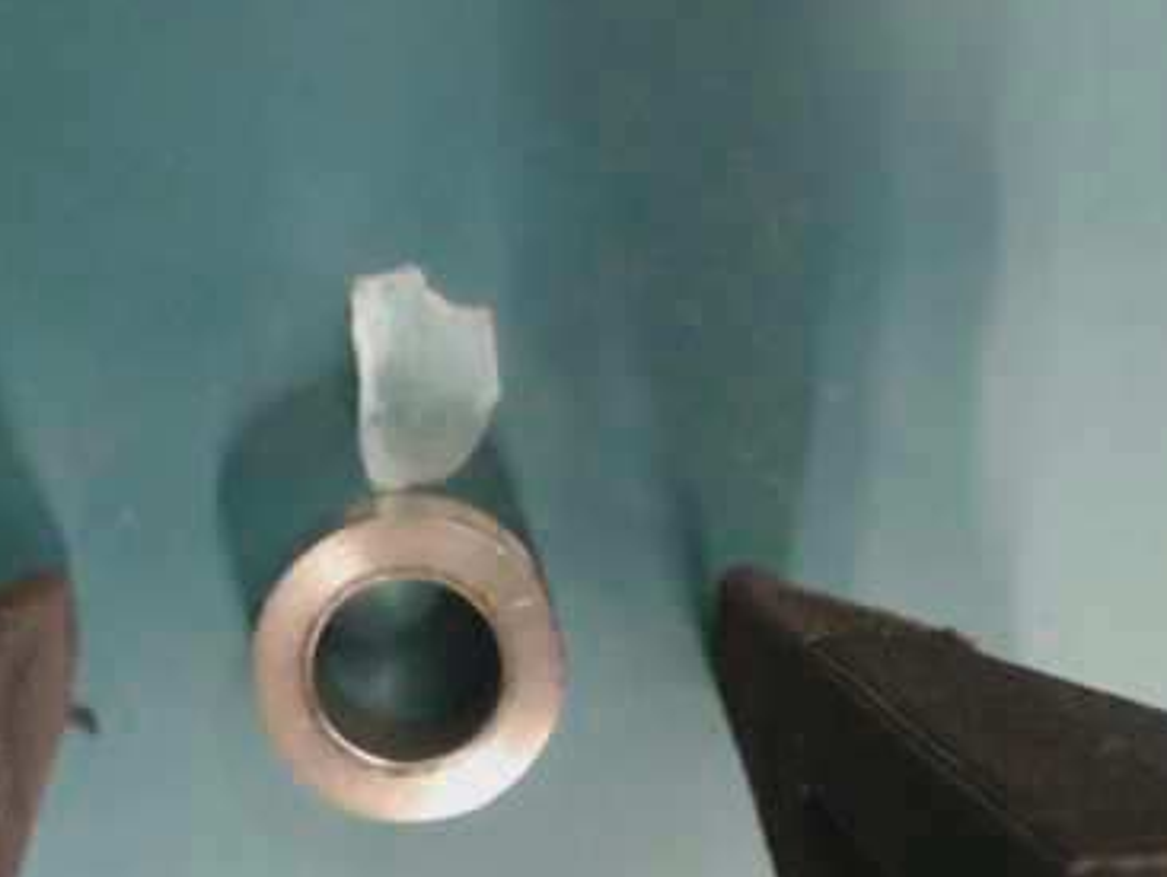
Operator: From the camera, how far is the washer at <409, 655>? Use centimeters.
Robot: 17.3 centimetres
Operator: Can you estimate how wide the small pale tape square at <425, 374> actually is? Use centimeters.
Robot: 1.2 centimetres
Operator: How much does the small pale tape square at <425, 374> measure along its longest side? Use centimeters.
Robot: 1.8 centimetres
